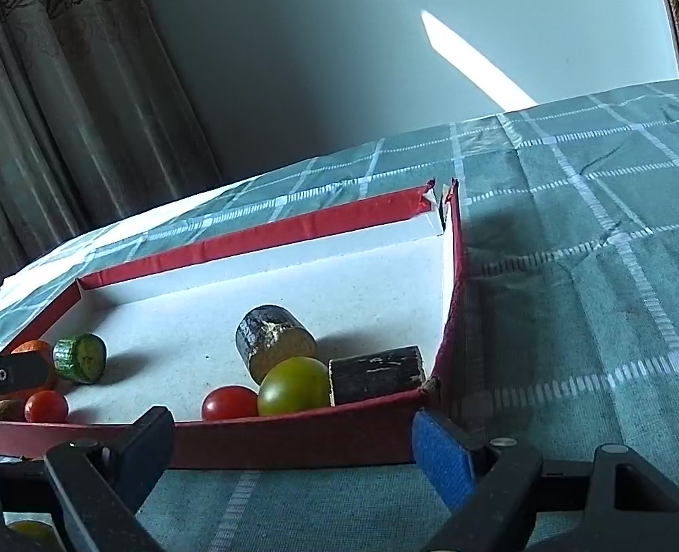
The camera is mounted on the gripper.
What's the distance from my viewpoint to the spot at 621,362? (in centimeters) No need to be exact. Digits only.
18
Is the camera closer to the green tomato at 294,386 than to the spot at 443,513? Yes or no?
No
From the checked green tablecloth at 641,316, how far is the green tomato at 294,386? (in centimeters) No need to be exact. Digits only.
16
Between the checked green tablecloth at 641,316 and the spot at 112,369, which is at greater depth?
spot at 112,369
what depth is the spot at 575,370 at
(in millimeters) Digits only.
191
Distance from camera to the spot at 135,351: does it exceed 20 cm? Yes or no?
Yes
